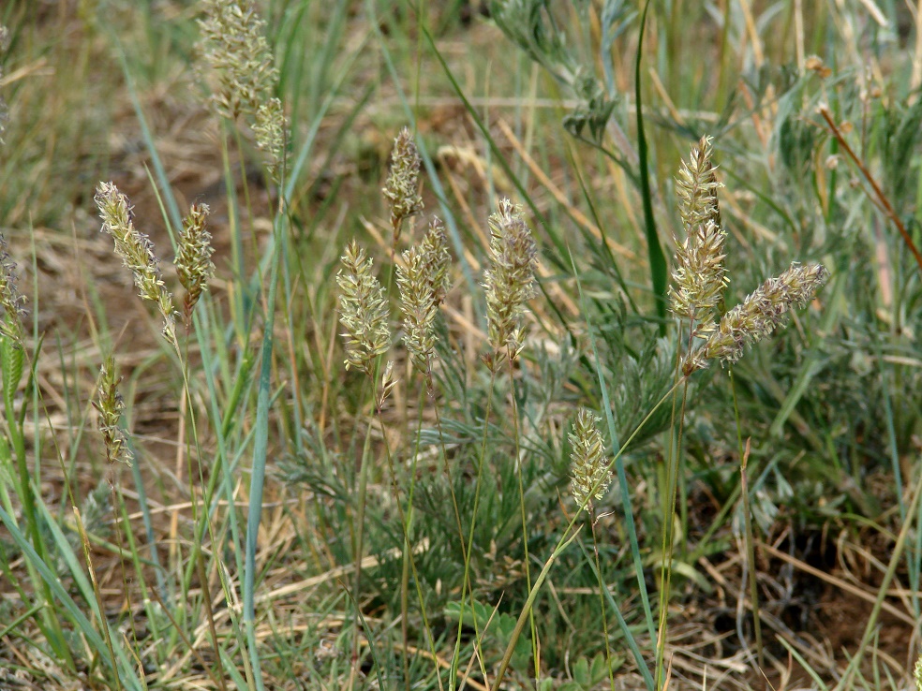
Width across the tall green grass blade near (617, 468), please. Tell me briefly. It's about 0.3 cm across.
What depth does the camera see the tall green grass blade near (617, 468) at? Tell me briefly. The camera is 43.6 cm from the tall green grass blade near (617, 468).
